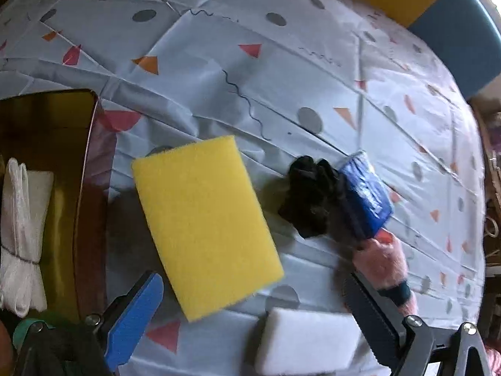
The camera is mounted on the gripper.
**A vertical line starts at the photo's centre and slides sideways. To cross the gold-lined open box at (72, 124) before reaching a side edge, which way should it slide, right or left?**
Left

**In standard image coordinates, where y grows downward, which of the white rectangular sponge block at (306, 345) or the blue tissue packet at (367, 195) has the larger y value?**
The white rectangular sponge block

**On a slide of this picture viewed from its reverse side, which way from the white rectangular sponge block at (306, 345) is the yellow rectangular foam sponge, right or left?**
Right

**With depth measured from the camera, does `depth(the yellow rectangular foam sponge) < depth(the blue tissue packet at (367, 195))` hold?**
Yes

**If a strip of tape covers one side edge of the picture far enough to hide the yellow rectangular foam sponge but not the blue tissue packet at (367, 195), which edge is it on: left or right?**
Left

**If the camera rolled a half turn around its lens axis, which side of the image would the gold-lined open box at (72, 124) be on, right or left?**
Right

